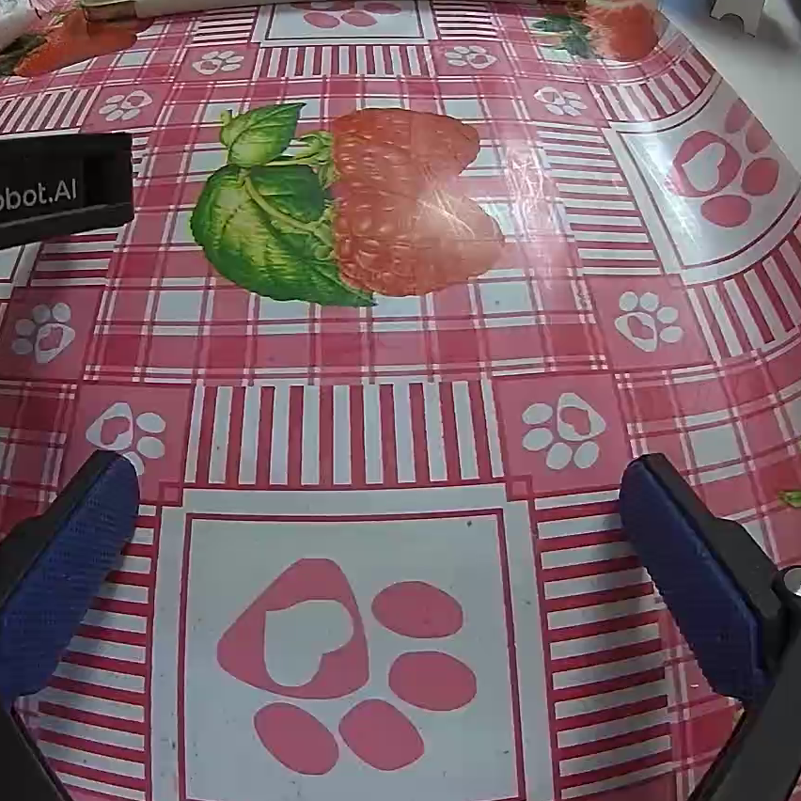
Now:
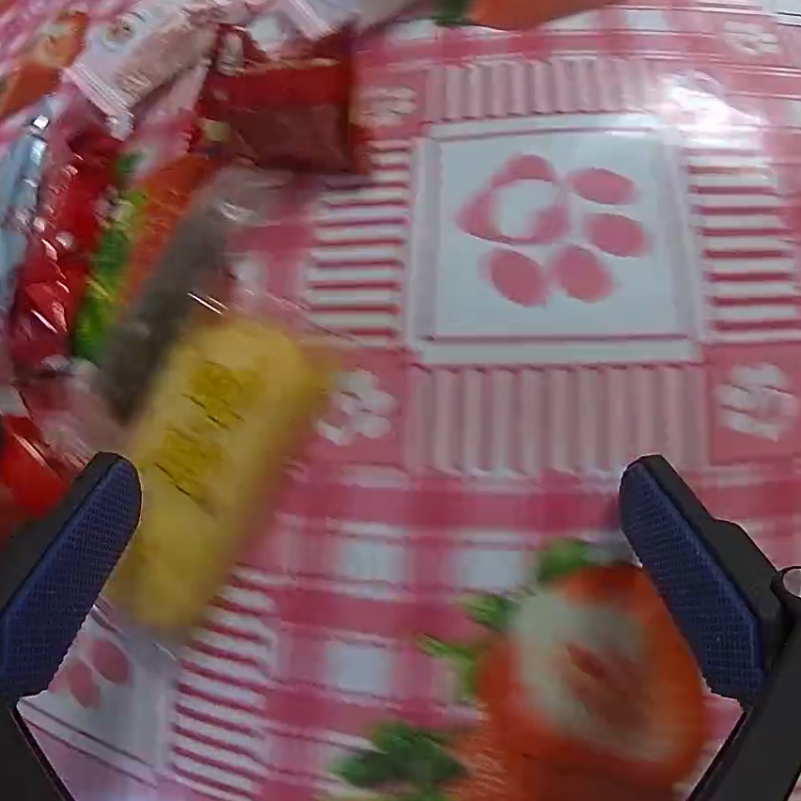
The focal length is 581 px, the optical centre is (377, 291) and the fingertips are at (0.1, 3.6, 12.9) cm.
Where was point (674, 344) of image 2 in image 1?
[0, 286]
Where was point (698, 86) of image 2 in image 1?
[129, 102]
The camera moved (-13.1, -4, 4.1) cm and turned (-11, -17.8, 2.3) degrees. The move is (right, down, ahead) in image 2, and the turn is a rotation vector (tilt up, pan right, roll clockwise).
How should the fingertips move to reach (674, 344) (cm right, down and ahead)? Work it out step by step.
Same point in image 1: (0, 286)
Lens distortion: too large to triangulate
Estimated depth ≈ 12.3 cm
Right of the camera ≈ 6.9 cm
Down from the camera ≈ 1.2 cm
From the fingertips = (right, down, depth) - fingertips = (6.9, 1.2, 12.3) - (0.1, 3.6, 12.9) = (6.8, -2.4, -0.6) cm
Would the fingertips close on that exact spot? no
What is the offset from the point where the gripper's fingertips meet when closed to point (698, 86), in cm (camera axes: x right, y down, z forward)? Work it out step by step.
Same point in image 1: (129, 102)
Lens distortion: too large to triangulate
Estimated depth ≈ 15.0 cm
Right of the camera ≈ 9.8 cm
Down from the camera ≈ -6.2 cm
From the fingertips = (right, down, depth) - fingertips = (9.8, -6.2, 15.0) - (0.1, 3.6, 12.9) = (9.7, -9.8, 2.1) cm
Would the fingertips close on that exact spot? no
